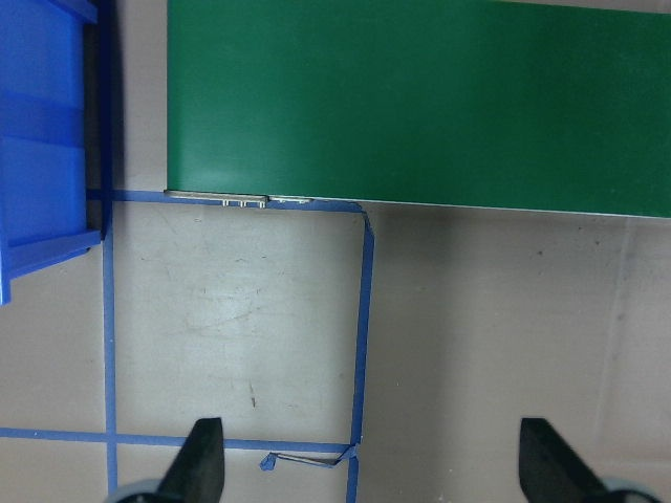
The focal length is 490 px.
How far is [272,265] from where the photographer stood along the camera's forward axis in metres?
0.46

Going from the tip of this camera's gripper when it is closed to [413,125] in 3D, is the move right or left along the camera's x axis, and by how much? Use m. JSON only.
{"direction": "right", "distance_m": 0.045}

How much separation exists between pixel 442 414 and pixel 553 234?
20.4cm

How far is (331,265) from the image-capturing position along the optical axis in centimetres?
45.5

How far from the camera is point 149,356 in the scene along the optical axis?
467mm

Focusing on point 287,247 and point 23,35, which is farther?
point 287,247

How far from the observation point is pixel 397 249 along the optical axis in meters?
0.45

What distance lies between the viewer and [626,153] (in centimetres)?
37.4

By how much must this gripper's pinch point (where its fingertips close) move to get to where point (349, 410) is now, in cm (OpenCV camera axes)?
(-0.1, 9.7, 31.8)

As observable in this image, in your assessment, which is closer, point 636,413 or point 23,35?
point 23,35

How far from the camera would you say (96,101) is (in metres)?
0.43

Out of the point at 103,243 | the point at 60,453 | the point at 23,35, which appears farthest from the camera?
the point at 60,453

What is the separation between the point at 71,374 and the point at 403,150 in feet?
1.24

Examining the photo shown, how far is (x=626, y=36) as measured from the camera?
361mm

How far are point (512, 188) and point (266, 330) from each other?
0.832 ft

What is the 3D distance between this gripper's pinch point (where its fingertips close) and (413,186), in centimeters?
24.5

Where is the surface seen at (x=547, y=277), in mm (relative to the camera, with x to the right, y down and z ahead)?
(198, 22, 460)

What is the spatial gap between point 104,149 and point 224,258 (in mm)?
144

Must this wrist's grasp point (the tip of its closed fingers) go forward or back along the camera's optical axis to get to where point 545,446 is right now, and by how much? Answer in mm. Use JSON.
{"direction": "back", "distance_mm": 33}

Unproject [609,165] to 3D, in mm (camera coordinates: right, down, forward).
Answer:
(209, -68, 375)

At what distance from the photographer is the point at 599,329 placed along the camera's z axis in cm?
46.9

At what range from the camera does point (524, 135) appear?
0.37 m

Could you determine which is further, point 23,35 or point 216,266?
point 216,266

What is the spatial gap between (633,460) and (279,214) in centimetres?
43.3

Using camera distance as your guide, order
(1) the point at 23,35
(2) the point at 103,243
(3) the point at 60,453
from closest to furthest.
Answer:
(1) the point at 23,35 → (2) the point at 103,243 → (3) the point at 60,453

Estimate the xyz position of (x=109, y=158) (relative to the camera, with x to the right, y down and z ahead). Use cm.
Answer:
(-20.5, -8.5, 43.7)

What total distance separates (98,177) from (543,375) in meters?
0.46
